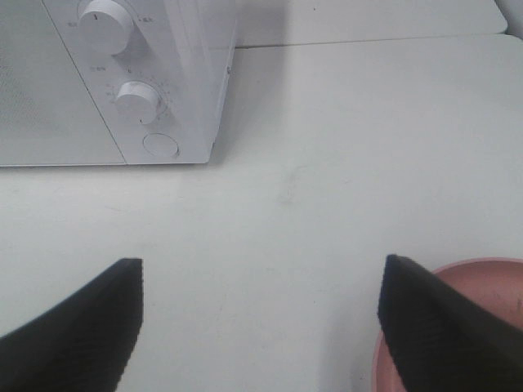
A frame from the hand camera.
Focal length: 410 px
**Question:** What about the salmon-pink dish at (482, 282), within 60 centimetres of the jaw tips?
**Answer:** Yes

